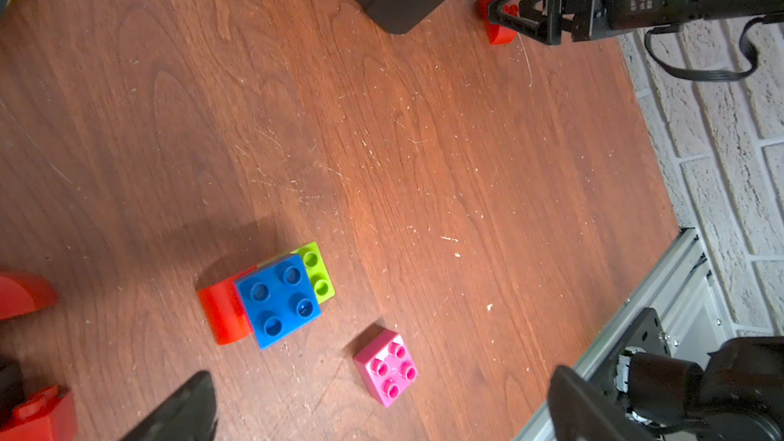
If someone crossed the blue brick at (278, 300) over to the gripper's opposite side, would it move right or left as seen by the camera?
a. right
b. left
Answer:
a
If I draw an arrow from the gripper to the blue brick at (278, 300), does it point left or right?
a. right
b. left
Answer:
b
